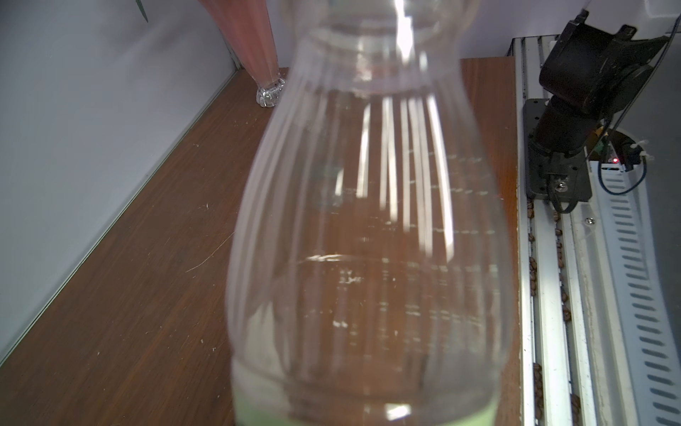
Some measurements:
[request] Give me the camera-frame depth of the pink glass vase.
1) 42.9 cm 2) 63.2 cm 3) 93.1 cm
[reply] 1)
